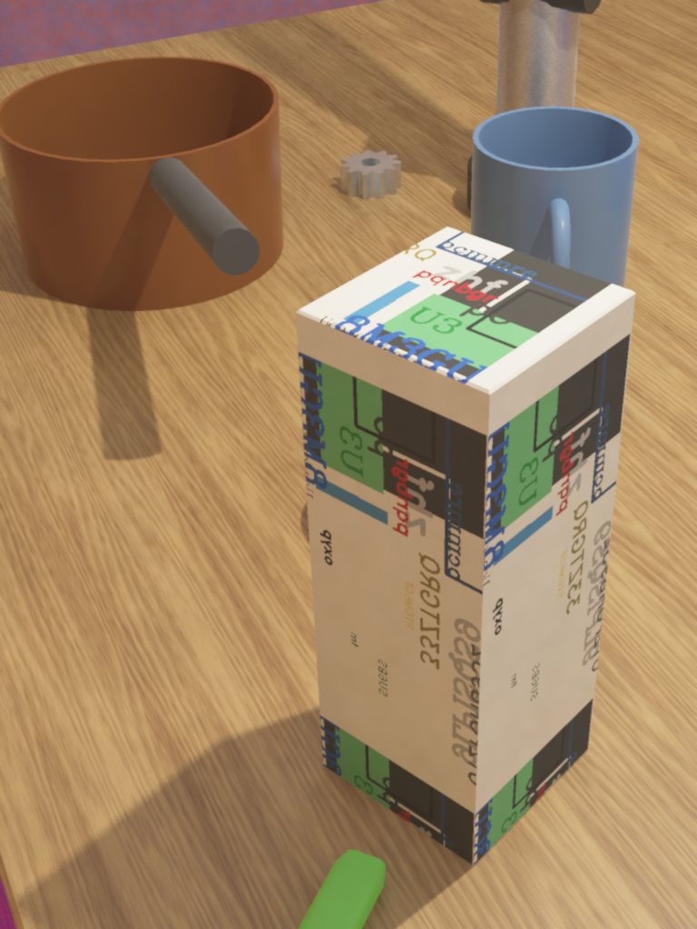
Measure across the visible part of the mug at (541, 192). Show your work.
Physical size ≈ 8.5 cm
Opposite edges: (472, 185), (631, 201)
Apparent size = √((631 − 472)² + (201 − 185)²) = 160 px
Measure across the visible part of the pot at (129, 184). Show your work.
Physical size ≈ 16.1 cm
Opposite edges: (8, 188), (281, 179)
Apparent size = √((281 − 8)² + (188 − 179)²) = 273 px
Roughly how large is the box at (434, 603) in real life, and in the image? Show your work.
Physical size ≈ 20.9 cm
Opposite edges: (412, 824), (472, 236)
Apparent size = √((472 − 412)² + (824 − 236)²) = 591 px
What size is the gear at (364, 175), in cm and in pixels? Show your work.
Physical size ≈ 4.1 cm
Opposite edges: (340, 175), (400, 175)
Apparent size = 400 − 340 = 60 px
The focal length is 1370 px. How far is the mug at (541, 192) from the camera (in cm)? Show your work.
Distance = focal length × physical size / apparent size = 1370 × 8.5 / 160 = 72.8 cm
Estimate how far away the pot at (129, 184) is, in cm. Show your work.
Distance = focal length × physical size / apparent size = 1370 × 16.1 / 273 = 80.8 cm
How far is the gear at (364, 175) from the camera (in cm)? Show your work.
Distance = focal length × physical size / apparent size = 1370 × 4.1 / 60 = 93.6 cm
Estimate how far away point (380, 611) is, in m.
0.446
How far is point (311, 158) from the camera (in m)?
0.987
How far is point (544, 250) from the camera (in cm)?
72.5
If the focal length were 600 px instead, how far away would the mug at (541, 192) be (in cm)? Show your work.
Distance = focal length × physical size / apparent size = 600 × 8.5 / 160 = 31.9 cm
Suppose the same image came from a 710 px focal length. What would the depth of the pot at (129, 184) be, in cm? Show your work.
Distance = focal length × physical size / apparent size = 710 × 16.1 / 273 = 41.9 cm
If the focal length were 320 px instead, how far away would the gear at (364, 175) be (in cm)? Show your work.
Distance = focal length × physical size / apparent size = 320 × 4.1 / 60 = 21.9 cm
